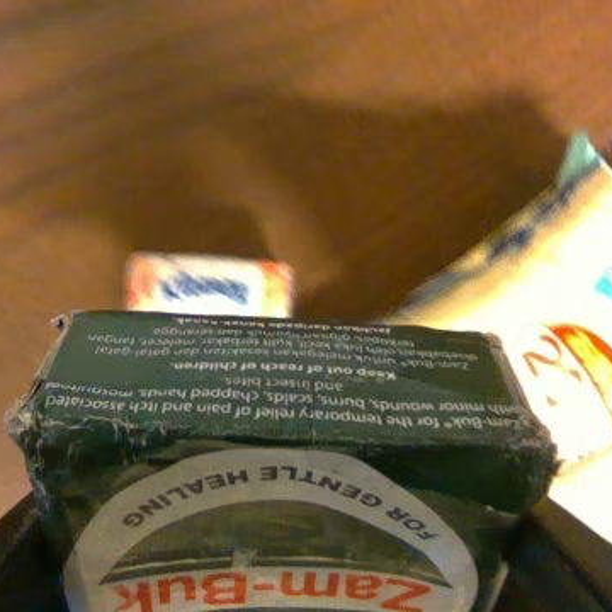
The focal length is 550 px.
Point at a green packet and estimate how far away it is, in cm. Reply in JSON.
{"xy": [286, 464], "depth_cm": 6.2}
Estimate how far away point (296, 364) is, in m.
0.072
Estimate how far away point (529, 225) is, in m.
0.166
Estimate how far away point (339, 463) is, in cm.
6.2
